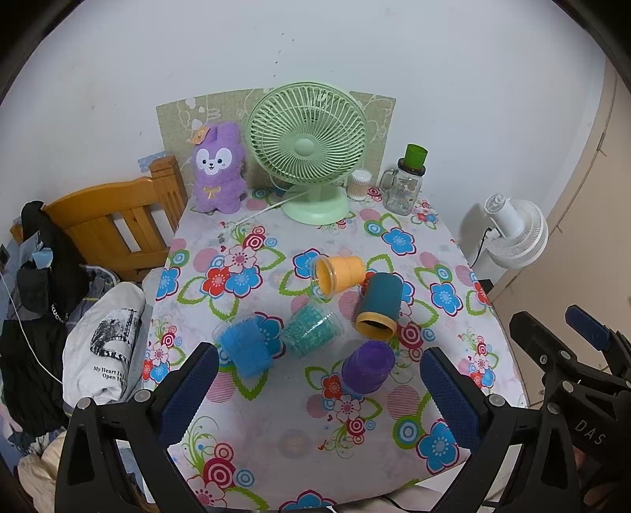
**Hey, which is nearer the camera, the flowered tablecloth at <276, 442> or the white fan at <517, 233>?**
the flowered tablecloth

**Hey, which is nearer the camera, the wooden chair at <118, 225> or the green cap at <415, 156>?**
the green cap

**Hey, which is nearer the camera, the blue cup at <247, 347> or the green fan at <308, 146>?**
the blue cup

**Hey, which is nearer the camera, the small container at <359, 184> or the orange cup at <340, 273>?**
the orange cup

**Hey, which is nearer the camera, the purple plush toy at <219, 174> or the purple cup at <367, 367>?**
the purple cup

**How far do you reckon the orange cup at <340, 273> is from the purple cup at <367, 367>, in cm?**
roughly 16.6 centimetres

